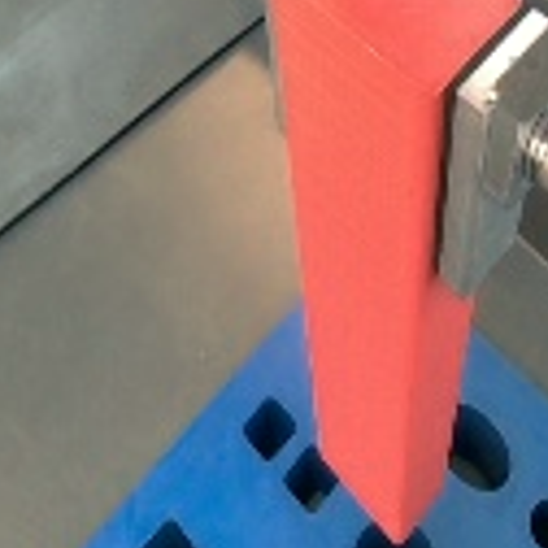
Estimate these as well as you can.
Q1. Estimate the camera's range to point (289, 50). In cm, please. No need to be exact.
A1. roughly 13 centimeters

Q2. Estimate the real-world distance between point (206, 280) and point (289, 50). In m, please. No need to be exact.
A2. roughly 0.35 meters

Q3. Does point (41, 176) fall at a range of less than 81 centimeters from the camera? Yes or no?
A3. yes

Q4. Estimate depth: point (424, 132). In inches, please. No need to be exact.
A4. roughly 4 inches

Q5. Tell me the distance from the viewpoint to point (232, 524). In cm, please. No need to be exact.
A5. roughly 35 centimeters

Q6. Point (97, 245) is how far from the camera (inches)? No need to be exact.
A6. roughly 20 inches

